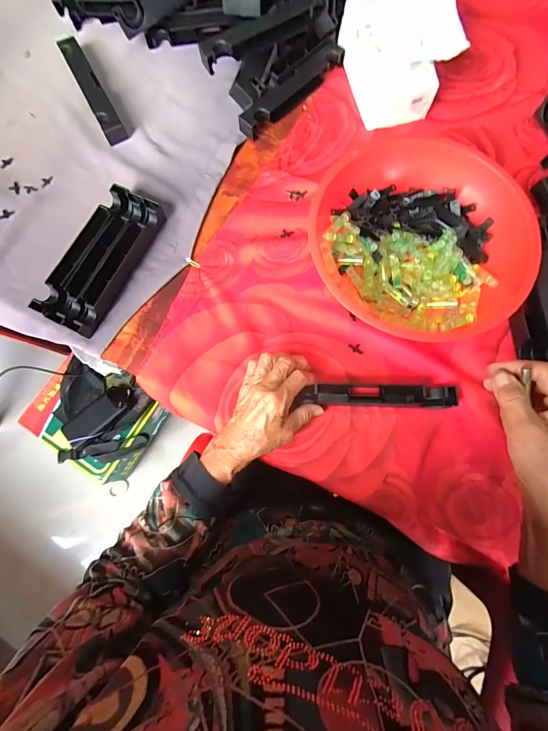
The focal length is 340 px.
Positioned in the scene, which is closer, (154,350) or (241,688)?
(241,688)

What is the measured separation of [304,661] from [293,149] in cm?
57.3

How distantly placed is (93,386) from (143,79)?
26.26 inches

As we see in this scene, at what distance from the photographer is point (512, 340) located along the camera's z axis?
0.423 metres

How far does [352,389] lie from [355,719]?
28.5cm

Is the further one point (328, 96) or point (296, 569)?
point (328, 96)

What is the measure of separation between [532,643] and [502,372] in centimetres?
24.3

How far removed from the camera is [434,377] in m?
0.408

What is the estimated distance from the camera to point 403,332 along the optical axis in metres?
0.367

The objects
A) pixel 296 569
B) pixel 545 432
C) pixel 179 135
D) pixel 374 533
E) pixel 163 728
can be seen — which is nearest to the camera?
pixel 163 728

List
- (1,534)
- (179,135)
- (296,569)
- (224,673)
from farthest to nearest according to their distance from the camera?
(1,534), (179,135), (296,569), (224,673)

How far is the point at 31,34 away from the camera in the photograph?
539 millimetres

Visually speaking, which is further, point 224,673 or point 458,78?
point 458,78

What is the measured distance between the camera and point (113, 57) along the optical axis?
1.772ft

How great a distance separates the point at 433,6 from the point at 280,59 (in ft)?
0.676

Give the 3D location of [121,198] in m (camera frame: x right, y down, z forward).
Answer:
(-0.205, -0.224, 0.452)

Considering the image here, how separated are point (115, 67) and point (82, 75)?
62 mm

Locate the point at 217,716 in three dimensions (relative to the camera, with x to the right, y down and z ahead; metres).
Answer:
(-0.030, 0.185, 0.178)

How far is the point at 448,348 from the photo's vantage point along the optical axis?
1.372 ft

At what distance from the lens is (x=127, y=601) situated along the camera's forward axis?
0.298 m

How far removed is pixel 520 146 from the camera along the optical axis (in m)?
0.485

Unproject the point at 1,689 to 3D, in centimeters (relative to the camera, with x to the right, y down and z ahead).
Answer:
(-17.7, 21.1, 21.9)

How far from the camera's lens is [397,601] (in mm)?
317
